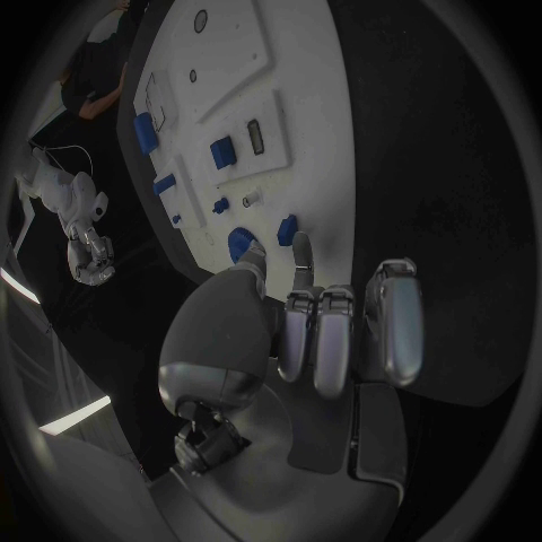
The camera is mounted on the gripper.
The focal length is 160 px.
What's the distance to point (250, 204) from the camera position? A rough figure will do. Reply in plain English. It's about 154mm away.
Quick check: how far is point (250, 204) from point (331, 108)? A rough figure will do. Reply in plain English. Close to 104mm.
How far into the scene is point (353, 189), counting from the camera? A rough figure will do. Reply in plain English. Looks like 101mm.
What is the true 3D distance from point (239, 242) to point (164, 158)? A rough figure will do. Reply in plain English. It comes to 216mm.
